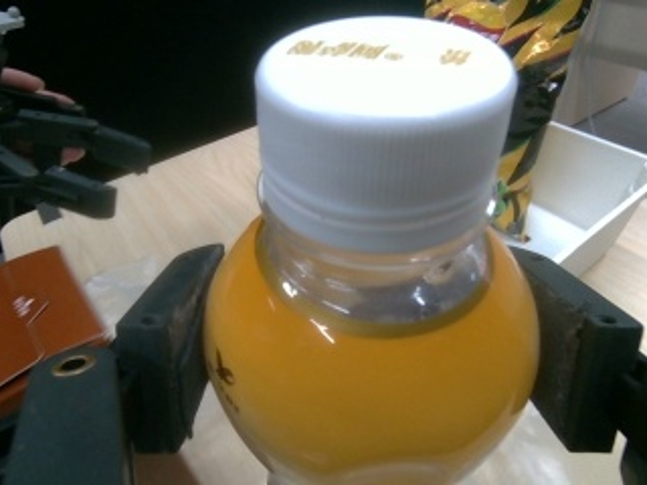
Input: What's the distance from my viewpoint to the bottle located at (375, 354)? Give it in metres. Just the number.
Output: 0.062
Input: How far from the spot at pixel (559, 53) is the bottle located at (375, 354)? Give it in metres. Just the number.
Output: 0.331
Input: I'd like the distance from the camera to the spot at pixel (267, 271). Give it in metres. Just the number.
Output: 0.069
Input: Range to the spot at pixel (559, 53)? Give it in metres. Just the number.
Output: 0.311
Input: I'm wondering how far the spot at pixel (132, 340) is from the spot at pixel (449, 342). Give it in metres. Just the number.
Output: 0.048
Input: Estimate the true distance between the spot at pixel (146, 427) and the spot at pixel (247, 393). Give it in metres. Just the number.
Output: 0.018
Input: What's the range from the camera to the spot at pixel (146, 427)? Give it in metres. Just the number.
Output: 0.070
